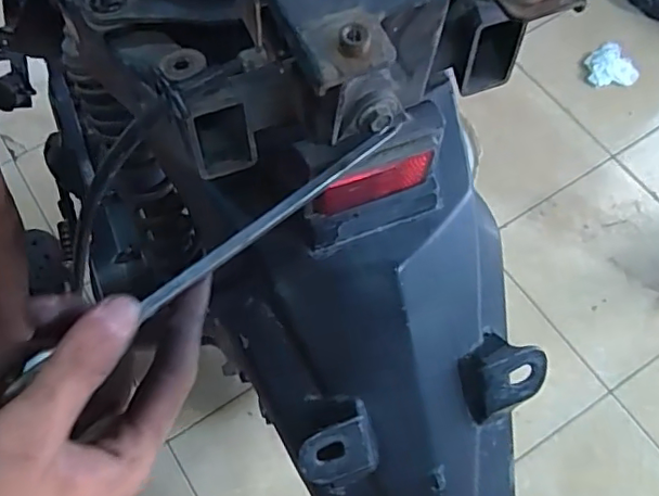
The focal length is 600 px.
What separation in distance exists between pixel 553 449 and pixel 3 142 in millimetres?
1089

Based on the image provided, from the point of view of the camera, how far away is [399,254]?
1.000 feet

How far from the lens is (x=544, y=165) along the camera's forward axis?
113.6 cm

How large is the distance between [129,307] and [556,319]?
2.959 ft

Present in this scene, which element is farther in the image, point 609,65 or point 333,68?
point 609,65

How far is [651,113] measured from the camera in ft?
3.966

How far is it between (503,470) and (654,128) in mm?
1010

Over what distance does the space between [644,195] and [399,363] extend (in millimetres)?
972

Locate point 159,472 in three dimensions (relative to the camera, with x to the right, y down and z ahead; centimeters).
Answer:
(-25.1, 33.2, 86.0)

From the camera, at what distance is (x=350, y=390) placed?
32.1cm

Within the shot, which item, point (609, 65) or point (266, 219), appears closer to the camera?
point (266, 219)

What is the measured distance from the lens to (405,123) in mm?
275

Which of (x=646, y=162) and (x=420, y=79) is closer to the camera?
(x=420, y=79)

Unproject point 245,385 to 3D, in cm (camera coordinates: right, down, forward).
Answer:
(-13.3, 21.7, 93.4)

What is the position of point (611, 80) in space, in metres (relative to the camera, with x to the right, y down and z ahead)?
(0.544, -0.322, 1.237)

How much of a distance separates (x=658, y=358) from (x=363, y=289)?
34.27 inches

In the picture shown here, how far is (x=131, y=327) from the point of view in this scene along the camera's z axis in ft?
0.734

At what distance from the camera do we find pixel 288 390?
332mm

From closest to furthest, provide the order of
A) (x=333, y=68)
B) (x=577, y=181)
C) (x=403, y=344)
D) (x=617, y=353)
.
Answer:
(x=333, y=68) → (x=403, y=344) → (x=617, y=353) → (x=577, y=181)

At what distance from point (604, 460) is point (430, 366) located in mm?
743

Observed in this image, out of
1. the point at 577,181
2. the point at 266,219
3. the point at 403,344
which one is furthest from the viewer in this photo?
the point at 577,181

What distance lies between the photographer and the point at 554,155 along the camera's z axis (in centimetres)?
115.1

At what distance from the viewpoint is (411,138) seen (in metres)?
0.274
